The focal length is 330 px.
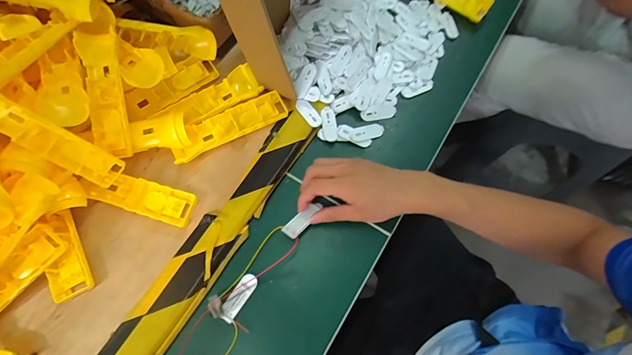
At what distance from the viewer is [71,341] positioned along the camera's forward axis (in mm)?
373

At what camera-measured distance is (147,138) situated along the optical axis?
0.431 metres

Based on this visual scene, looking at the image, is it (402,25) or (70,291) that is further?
(402,25)

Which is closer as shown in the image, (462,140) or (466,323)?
(466,323)

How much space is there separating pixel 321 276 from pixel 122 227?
0.258m

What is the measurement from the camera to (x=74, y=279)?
1.251 feet

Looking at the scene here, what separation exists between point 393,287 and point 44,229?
511 millimetres

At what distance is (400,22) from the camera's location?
509 mm

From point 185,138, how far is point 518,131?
32.83 inches

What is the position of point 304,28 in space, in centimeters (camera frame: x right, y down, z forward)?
(-1.6, -20.5, 45.5)

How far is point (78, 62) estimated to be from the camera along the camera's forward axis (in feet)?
1.356

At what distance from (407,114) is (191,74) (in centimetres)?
31.3

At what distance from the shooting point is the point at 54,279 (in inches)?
14.94

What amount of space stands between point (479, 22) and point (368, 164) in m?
0.317

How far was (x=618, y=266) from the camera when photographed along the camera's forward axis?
0.320 meters

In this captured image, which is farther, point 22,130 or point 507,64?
point 507,64

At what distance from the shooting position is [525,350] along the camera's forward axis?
41.1 cm

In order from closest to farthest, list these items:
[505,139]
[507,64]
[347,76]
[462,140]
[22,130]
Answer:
1. [22,130]
2. [347,76]
3. [507,64]
4. [505,139]
5. [462,140]

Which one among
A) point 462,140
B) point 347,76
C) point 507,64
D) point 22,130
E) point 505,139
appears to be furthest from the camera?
point 462,140

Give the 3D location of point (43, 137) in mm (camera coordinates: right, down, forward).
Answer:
(-304, -45, 367)

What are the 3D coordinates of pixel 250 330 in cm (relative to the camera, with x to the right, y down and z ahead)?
(-7.6, 17.7, 38.2)

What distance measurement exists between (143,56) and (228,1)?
155 millimetres

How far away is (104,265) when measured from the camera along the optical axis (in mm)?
397
